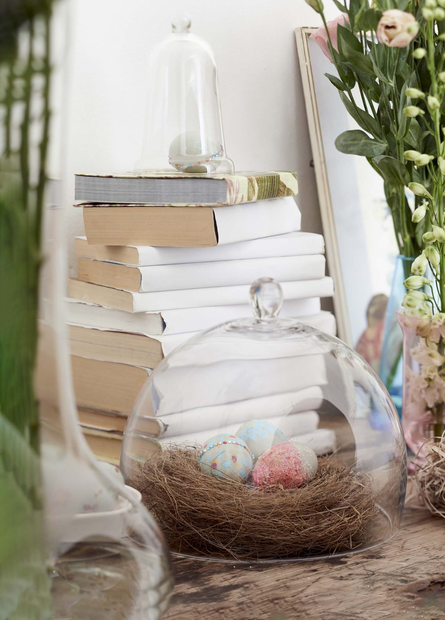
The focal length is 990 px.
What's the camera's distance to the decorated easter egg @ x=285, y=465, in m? 0.785 meters
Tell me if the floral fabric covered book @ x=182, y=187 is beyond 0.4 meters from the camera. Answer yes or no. yes
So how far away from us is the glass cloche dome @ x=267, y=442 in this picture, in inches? 31.8 inches
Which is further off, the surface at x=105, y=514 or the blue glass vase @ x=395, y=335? the blue glass vase @ x=395, y=335
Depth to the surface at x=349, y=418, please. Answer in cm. 82.7 centimeters
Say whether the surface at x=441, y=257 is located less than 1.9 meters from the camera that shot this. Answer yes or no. yes
